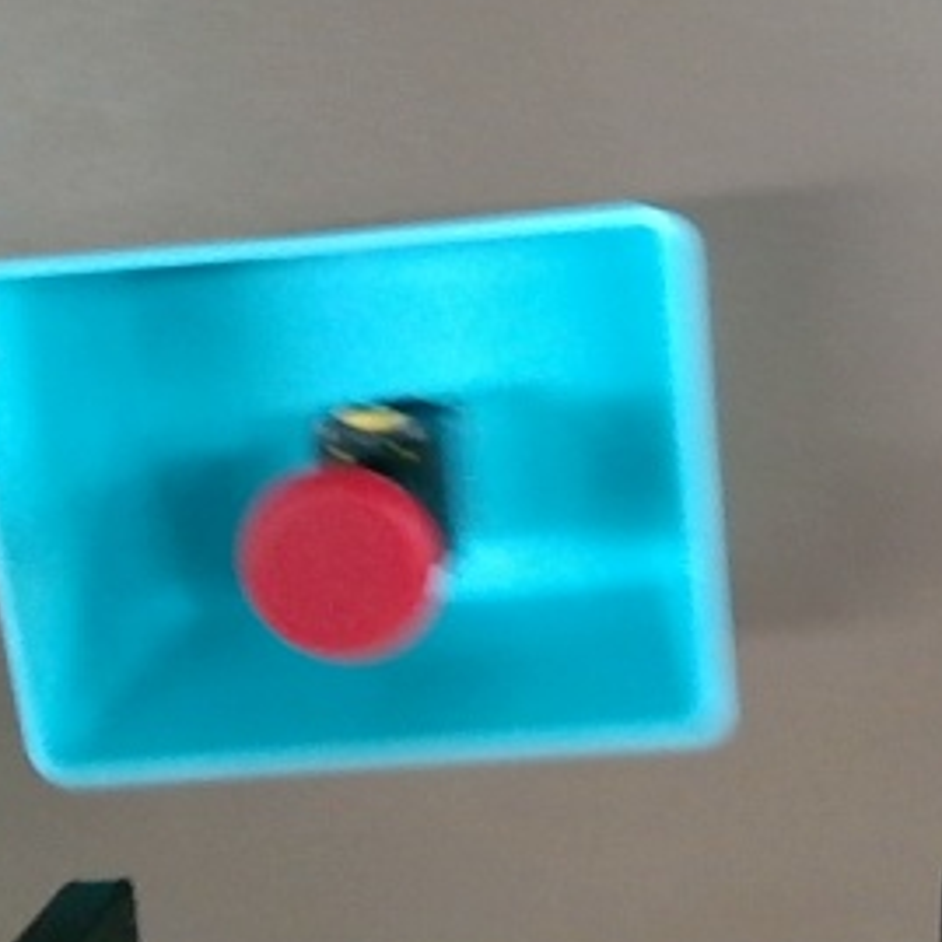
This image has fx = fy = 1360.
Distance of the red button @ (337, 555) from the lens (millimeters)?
254 millimeters
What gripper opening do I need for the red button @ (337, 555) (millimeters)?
37 millimeters
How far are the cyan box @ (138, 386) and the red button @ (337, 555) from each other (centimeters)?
10.2 centimeters
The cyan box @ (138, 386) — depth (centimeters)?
32.7 centimeters
